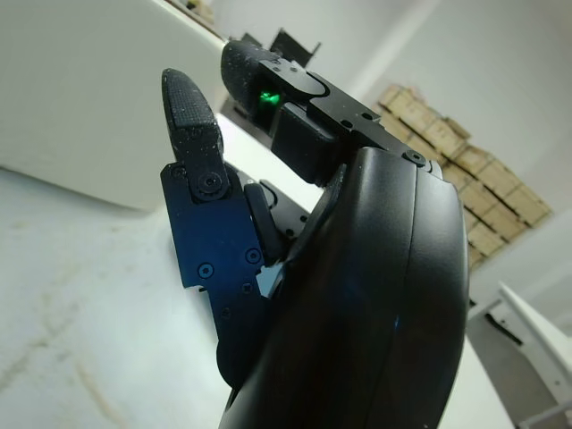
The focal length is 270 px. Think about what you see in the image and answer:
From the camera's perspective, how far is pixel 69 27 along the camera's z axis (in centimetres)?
13.9

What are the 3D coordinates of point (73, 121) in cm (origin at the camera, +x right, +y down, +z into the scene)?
(-12.7, -5.6, 16.7)

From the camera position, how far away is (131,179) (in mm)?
199

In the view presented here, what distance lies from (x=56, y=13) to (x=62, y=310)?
0.15 m

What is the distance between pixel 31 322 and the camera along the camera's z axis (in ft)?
0.41

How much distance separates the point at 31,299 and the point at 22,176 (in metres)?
0.09

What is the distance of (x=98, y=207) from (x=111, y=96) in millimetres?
79

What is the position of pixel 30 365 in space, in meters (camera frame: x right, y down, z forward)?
(-0.109, 0.069, 0.116)

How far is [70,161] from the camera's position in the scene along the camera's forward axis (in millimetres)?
179

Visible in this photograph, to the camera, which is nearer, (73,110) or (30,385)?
(30,385)

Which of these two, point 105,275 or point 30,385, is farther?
point 105,275

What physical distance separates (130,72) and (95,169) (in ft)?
0.23

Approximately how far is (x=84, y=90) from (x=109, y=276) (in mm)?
113

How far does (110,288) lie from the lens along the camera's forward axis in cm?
16.0

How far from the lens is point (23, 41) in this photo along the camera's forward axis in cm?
13.6

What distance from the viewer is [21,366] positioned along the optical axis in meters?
0.11

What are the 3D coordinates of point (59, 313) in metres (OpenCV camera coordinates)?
(-0.111, 0.053, 0.136)

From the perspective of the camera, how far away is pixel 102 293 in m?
0.15

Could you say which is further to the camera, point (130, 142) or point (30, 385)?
point (130, 142)

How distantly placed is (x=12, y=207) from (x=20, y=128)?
0.05 m

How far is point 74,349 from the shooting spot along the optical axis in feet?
0.42
